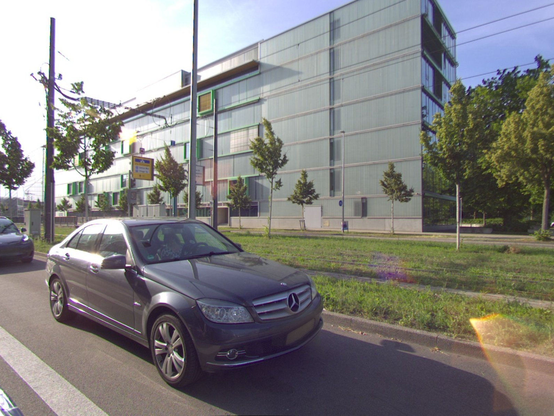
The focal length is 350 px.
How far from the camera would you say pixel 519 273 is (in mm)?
8628

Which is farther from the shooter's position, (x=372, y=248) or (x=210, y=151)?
(x=210, y=151)

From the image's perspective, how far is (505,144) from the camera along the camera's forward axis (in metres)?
24.1

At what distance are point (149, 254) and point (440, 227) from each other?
4138 cm

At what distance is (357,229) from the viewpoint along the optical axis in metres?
39.9

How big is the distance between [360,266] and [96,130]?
10.1 m

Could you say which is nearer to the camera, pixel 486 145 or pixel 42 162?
pixel 486 145

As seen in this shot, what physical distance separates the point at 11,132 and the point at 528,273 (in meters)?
24.1

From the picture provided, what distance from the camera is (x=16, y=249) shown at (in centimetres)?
953

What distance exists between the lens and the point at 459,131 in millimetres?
14140

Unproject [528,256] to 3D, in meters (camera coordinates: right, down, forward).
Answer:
(9.03, 1.67, 13.00)

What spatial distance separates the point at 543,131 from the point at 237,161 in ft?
121

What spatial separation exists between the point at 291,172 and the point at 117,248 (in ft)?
137

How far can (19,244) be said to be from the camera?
976 centimetres

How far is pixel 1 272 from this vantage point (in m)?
8.67

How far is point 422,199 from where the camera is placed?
36213 millimetres

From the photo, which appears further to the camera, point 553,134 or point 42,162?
point 553,134

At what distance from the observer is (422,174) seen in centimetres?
3640

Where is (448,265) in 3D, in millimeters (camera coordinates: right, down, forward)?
(4872, 1591, 10156)

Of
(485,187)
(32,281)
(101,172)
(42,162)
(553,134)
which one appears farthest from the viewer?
(485,187)

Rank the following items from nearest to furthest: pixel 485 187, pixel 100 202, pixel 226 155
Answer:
1. pixel 485 187
2. pixel 226 155
3. pixel 100 202

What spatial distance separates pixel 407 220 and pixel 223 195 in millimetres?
28136

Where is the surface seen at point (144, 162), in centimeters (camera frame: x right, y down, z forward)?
(-1397, -466, 3552)
